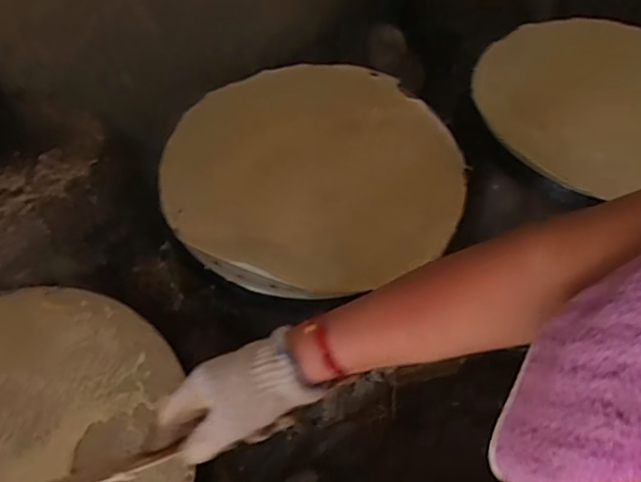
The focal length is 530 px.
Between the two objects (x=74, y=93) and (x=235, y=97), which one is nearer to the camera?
(x=235, y=97)

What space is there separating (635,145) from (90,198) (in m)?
0.81

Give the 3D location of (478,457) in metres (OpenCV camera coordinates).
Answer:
(0.394, 0.541, 1.335)

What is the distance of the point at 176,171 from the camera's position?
27.03 inches

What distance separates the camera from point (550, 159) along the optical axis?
740 millimetres

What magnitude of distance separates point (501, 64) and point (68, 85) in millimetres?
843

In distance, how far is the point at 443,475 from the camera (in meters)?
1.33

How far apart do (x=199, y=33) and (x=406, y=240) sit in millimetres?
980

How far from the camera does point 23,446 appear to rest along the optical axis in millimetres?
486

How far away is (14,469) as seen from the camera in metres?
0.47

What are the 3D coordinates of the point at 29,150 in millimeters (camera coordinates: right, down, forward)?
(-467, -145, 858)

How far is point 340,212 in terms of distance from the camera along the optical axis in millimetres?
644

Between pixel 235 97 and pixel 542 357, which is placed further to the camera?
pixel 235 97

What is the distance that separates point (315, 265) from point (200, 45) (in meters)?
0.98

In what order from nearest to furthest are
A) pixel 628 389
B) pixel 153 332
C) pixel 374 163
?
pixel 628 389
pixel 153 332
pixel 374 163

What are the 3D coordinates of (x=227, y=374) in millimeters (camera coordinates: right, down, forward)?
(-73, 105, 421)

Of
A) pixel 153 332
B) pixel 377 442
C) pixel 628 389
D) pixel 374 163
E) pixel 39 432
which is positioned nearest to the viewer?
pixel 628 389

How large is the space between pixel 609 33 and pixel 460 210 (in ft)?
1.51

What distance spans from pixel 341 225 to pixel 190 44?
3.065 ft

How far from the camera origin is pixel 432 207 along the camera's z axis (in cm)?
67.0

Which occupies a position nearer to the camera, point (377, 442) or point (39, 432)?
point (39, 432)

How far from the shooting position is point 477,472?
1.32 m

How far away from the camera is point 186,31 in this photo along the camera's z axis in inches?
52.52
